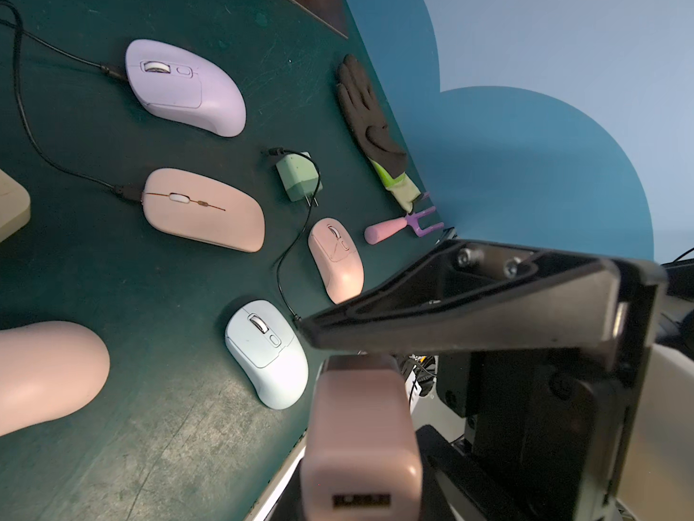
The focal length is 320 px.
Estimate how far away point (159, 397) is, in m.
0.255
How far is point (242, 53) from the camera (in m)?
0.366
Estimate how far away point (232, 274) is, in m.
0.316
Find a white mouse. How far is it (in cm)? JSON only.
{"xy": [263, 344], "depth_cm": 29.5}
